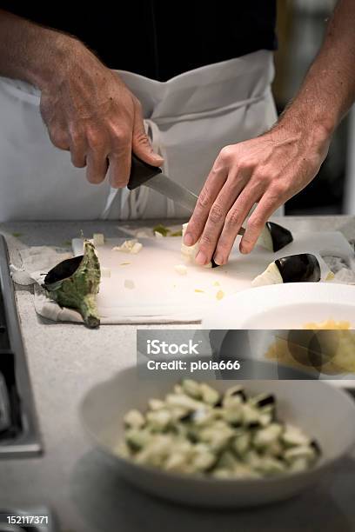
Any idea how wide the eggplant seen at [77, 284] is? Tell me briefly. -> The eggplant seen at [77, 284]: about 6 cm.
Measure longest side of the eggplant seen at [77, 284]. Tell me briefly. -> It comes to about 9 cm.
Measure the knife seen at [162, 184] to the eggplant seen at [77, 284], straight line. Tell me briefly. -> Best guess: 24 cm.
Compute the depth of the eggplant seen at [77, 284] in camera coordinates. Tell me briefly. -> The eggplant seen at [77, 284] sits about 137 cm away.
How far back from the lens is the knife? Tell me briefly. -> Close to 155 cm.
